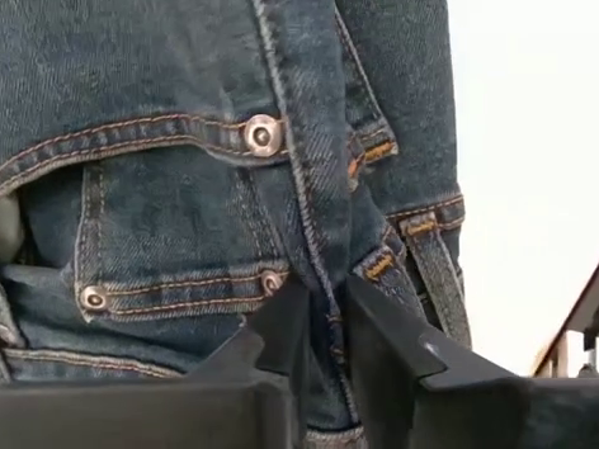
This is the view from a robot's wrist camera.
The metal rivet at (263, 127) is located 5 cm from the end effector's fingertips.
